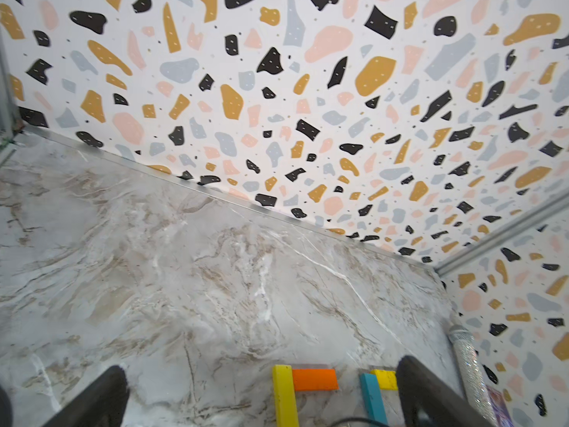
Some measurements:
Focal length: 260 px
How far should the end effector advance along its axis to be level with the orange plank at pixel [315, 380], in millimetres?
About 212 mm along the axis.
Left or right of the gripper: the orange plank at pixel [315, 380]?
Confirmed: right.
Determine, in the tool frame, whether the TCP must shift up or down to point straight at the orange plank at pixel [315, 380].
It's down in the gripper's frame.
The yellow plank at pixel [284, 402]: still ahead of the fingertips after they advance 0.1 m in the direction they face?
yes
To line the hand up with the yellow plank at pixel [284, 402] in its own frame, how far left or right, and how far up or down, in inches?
Shift 1.9 in right and 11.8 in down.
